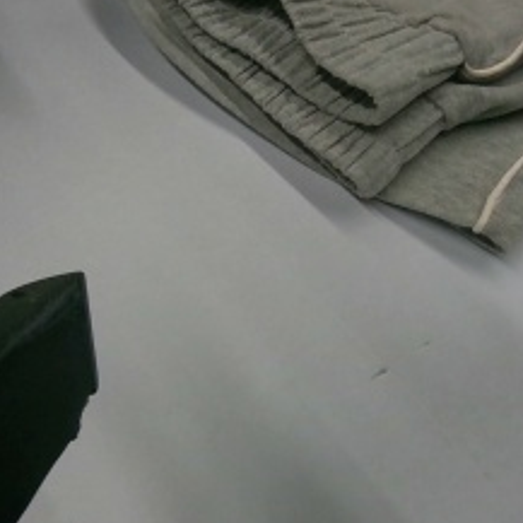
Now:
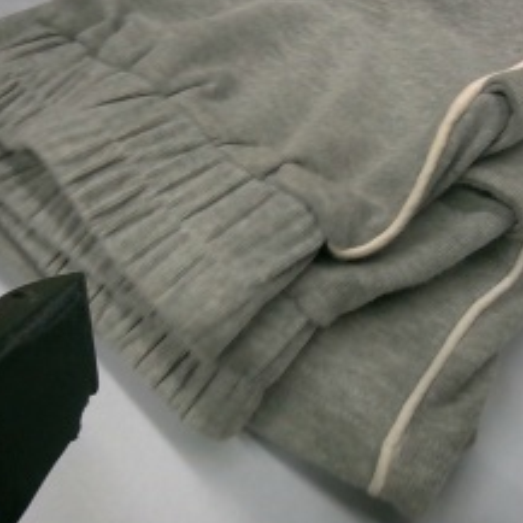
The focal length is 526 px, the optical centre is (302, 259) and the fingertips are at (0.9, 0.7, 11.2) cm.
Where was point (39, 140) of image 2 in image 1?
out of view
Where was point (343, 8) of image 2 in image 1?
out of view
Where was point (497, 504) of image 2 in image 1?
out of view
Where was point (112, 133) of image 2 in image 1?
out of view
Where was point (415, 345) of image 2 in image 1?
[508, 149]
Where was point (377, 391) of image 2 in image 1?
[482, 171]
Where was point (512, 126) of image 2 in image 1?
out of view
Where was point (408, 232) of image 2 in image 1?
[515, 69]
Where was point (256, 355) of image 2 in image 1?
[405, 133]
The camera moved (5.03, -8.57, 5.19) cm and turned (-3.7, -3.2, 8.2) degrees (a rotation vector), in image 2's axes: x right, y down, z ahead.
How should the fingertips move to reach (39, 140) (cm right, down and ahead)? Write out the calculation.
Match in image 1: out of view, so can't triangulate
Depth by eye ≈ 13.8 cm
Right of the camera = (x − centre x) × depth ÷ focal length = (39 − 302) × 13.8 ÷ 526 = -6.9 cm
Down from the camera = (y − centre y) × depth ÷ focal length = (140 − 259) × 13.8 ÷ 526 = -3.1 cm
From the fingertips = (right, down, depth) − fingertips = (-6.9, -3.1, 13.8) − (0.9, 0.7, 11.2) = (-7.8, -3.8, 2.6) cm
Would closing now pinch that exact spot? no
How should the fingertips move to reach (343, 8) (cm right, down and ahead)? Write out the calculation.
Match in image 1: out of view, so can't triangulate
Depth by eye ≈ 19.8 cm
Right of the camera = (x − centre x) × depth ÷ focal length = (343 − 302) × 19.8 ÷ 526 = 1.5 cm
Down from the camera = (y − centre y) × depth ÷ focal length = (8 − 259) × 19.8 ÷ 526 = -9.4 cm
From the fingertips = (right, down, depth) − fingertips = (1.5, -9.4, 19.8) − (0.9, 0.7, 11.2) = (0.6, -10.1, 8.6) cm
Would closing now pinch that exact spot? no
